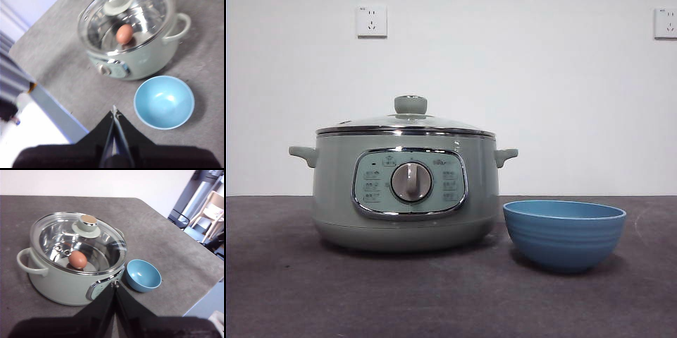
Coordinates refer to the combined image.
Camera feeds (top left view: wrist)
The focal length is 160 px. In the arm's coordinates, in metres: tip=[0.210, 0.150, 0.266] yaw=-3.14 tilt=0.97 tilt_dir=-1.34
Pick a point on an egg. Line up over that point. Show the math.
Egg: pixel (124, 34)
Spot straight below the gripper: (150, 157)
Error right in the image ≈ -0.025 m
Error up in the image ≈ 0.284 m
Image right, in the arm's axes = (cos(yaw), sin(yaw)) = (cos(-3.14), sin(-3.14)) = (-1.000, -0.002)
Image up, in the arm's axes = (-sin(yaw), cos(yaw)) = (0.002, -1.000)
Move = error right × image right + error up × image up = -0.025 × (-1.000, -0.002) + 0.284 × (0.002, -1.000) = (0.026, -0.284) m
New position = tip + move = (0.210, 0.150) + (0.026, -0.284) = (0.236, -0.134) m
Length of the move = √(0.026² + (-0.284)²) = 0.285 m
Lined up before the move (within 0.02 m)? 0.285 ≥ 0.02, so no
